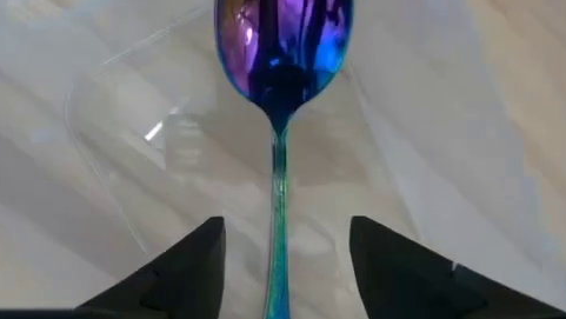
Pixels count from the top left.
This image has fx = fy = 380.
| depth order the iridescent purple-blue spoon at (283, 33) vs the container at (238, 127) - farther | the container |
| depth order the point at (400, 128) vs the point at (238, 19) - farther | the point at (400, 128) |
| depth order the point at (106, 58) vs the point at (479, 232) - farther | the point at (479, 232) |
